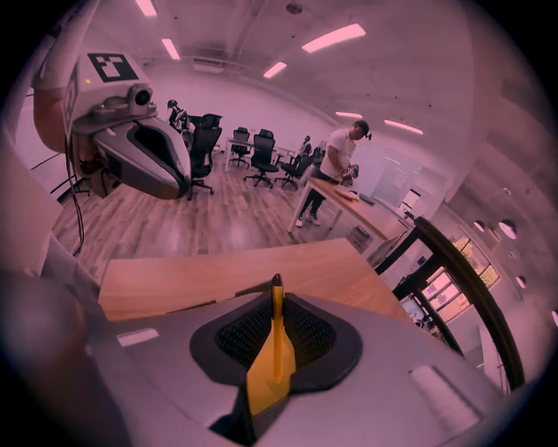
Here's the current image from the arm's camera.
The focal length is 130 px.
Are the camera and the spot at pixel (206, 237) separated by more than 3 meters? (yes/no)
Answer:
No
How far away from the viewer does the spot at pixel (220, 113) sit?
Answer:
Roughly 3.63 meters
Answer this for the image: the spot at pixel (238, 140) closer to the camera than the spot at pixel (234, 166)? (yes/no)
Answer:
Yes
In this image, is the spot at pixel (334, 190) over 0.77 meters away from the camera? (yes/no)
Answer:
Yes
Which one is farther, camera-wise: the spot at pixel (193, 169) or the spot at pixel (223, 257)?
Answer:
The spot at pixel (193, 169)
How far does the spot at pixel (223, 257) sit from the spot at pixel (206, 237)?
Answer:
Roughly 1.16 meters
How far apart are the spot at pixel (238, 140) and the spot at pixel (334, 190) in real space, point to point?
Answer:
Roughly 2.66 meters
